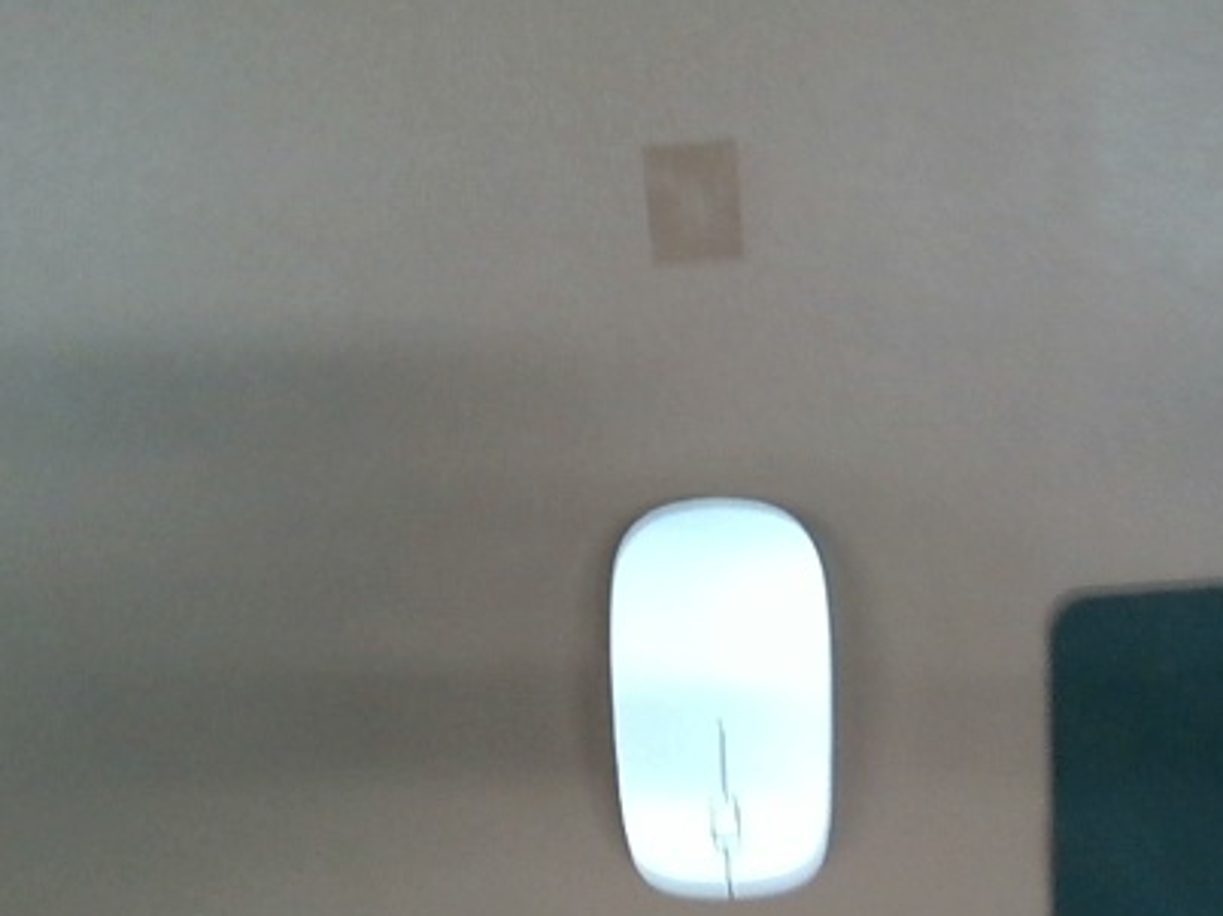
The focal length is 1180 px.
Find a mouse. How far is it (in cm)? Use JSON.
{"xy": [720, 599], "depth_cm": 31.9}
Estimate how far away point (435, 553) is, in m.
0.320
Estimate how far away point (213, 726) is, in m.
0.328
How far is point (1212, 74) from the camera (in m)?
0.301
